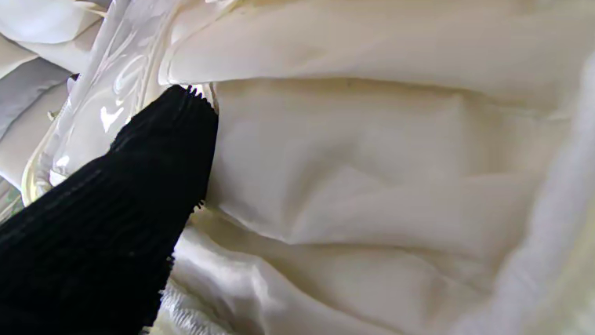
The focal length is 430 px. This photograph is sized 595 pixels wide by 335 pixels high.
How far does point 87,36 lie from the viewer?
754mm

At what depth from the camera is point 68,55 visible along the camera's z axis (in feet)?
2.438

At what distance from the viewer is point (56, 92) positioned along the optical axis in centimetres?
70.3

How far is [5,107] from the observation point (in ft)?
2.340

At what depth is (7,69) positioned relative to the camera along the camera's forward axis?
0.770 meters

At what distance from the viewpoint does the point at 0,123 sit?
694mm
